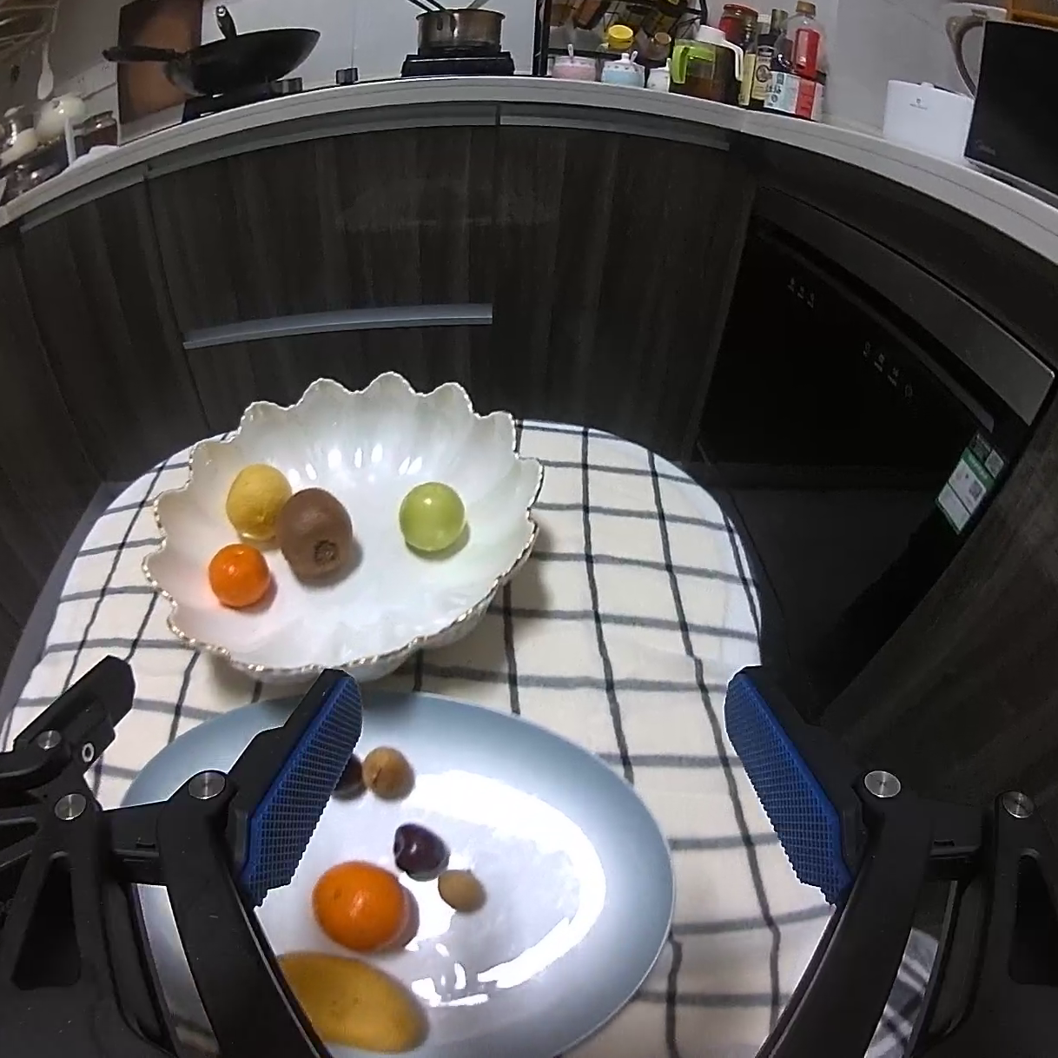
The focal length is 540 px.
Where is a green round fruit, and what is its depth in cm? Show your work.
Location: (430, 514)
Edges: (432, 482), (432, 552)
Size in the image = 552 - 482 = 70 px
Real size ≈ 5.0 cm
Depth = focal length * real size / size in the image = 540 * 5.0 / 70 = 38.6 cm
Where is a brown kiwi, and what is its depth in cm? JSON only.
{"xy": [314, 522], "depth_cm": 34.3}
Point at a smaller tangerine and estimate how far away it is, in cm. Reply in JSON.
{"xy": [237, 573], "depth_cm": 32.4}
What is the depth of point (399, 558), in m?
0.386
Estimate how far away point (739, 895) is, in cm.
23.3
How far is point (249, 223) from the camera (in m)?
0.677
